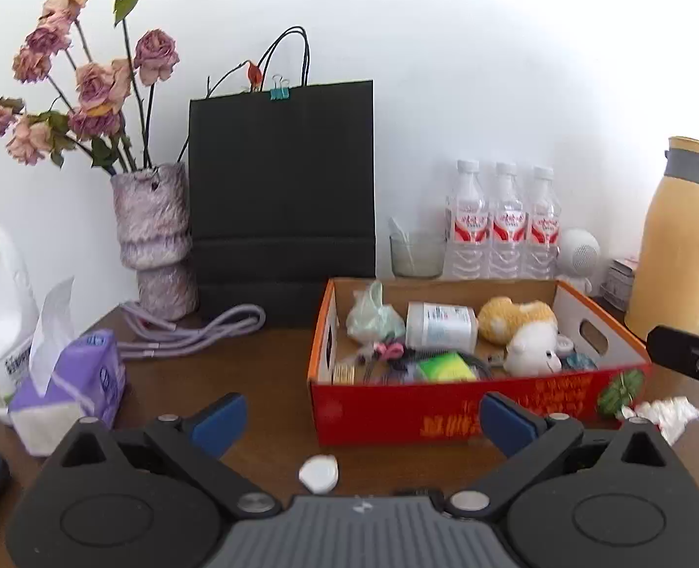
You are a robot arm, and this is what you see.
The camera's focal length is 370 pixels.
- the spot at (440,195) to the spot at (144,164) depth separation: 0.11 m
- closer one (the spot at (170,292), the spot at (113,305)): the spot at (170,292)
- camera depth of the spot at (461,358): 0.35 m
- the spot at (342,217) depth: 0.45 m
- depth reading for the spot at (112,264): 0.60 m
